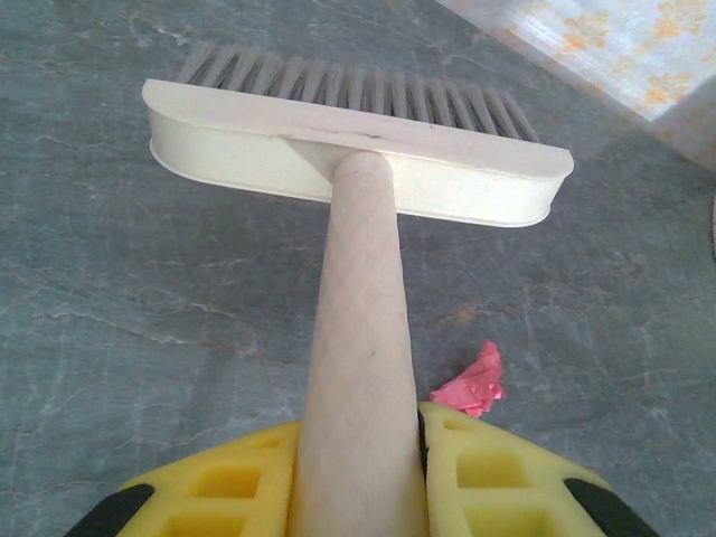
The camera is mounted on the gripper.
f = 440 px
Relative to the camera, is the brush at (358, 168) farther off than the spot at (109, 460)? True or false?

false

Relative to the camera, is the spot at (67, 311) farther off than the spot at (432, 397)? True or false?

false

Relative to the camera, is the spot at (625, 371) farther off than the spot at (84, 93)? True or false?

true

Relative to the camera, is the spot at (171, 357) farther off than the spot at (518, 411)? True or false?

false

What's the distance between the brush at (358, 168) and the spot at (84, 93)?

~20.9 cm

From the spot at (109, 460), how far is the spot at (67, 311)?

~7.2 cm

